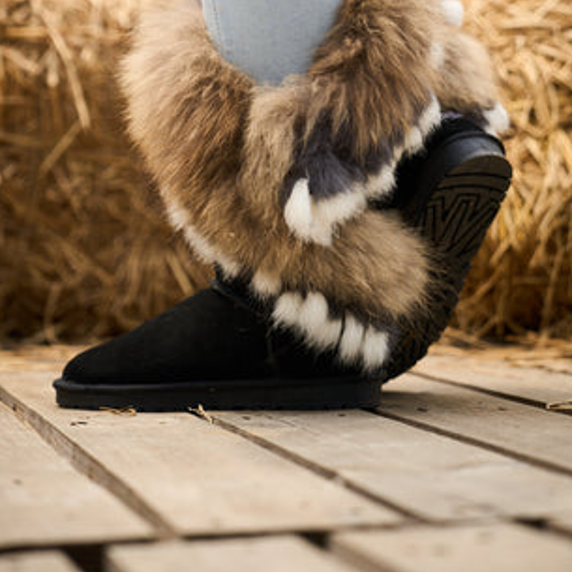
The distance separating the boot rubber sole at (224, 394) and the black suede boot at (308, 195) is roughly 0.21 m.
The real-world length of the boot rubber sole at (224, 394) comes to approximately 0.26 m.
